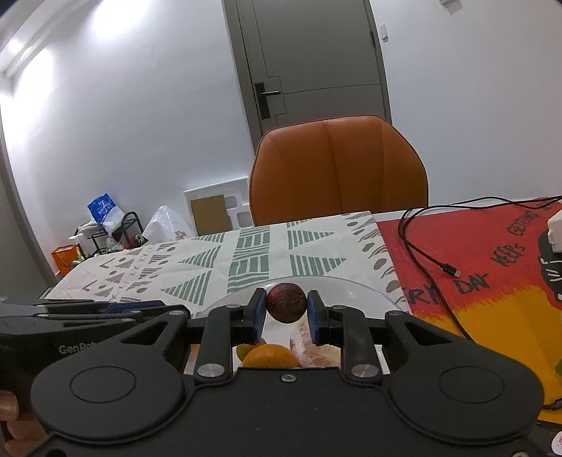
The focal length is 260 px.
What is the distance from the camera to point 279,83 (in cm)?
139.4

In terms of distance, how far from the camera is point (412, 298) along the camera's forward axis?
0.263m

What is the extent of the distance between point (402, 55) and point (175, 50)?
1.357 m

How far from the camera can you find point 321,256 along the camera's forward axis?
0.353 metres

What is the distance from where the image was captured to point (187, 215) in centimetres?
175.4

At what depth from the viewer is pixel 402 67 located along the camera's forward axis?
3.553 feet

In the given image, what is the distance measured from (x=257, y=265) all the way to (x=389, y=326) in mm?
294

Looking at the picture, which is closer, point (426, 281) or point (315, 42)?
point (426, 281)

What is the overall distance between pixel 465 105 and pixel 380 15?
89.7cm

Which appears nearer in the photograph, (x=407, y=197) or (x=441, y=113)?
(x=407, y=197)

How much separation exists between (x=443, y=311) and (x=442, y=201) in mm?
1019

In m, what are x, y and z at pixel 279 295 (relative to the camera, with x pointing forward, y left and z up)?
(0.126, 0.004, -0.031)

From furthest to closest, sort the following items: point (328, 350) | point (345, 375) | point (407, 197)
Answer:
1. point (407, 197)
2. point (328, 350)
3. point (345, 375)

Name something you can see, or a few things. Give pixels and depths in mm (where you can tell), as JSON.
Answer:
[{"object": "black cable", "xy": [421, 253]}, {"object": "plate", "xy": [368, 291], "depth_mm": 227}, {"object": "dark red round fruit", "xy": [285, 303], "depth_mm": 124}]

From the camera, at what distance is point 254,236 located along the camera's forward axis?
1.484 ft

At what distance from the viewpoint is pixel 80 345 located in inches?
3.15

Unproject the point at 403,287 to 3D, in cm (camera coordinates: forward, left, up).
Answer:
(28.2, -13.4, -6.5)

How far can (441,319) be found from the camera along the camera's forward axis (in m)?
0.224
